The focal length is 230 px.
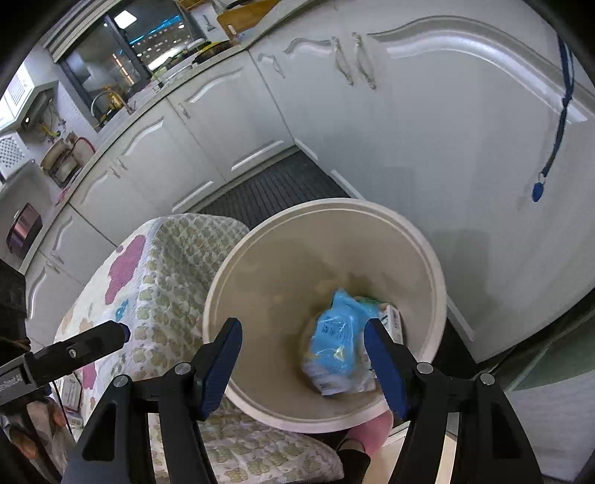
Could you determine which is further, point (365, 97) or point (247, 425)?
point (365, 97)

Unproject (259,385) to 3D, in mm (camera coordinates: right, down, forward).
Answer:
(-46, 146, 246)

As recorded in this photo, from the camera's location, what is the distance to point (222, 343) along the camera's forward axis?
90 millimetres

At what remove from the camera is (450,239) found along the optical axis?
33.9 centimetres

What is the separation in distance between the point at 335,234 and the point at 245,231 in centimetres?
27.6

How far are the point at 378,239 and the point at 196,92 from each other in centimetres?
115.2

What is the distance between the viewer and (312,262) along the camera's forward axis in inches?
14.62

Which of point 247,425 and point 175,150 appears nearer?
point 247,425

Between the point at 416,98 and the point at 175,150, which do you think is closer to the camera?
the point at 416,98

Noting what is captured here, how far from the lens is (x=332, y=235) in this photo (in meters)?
0.330

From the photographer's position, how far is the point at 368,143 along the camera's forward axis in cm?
44.0

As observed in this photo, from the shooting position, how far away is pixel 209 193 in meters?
1.284

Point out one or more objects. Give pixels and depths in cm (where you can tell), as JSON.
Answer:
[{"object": "bin", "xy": [372, 206], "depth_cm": 26.4}, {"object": "blue wrapper", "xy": [337, 335]}]

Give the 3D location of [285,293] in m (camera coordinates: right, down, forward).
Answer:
(-0.022, 0.050, 0.379)

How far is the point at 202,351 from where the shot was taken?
3.34 inches

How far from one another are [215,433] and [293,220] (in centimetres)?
27.9

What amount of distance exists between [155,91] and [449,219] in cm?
174.3

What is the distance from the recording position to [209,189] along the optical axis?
49.85 inches
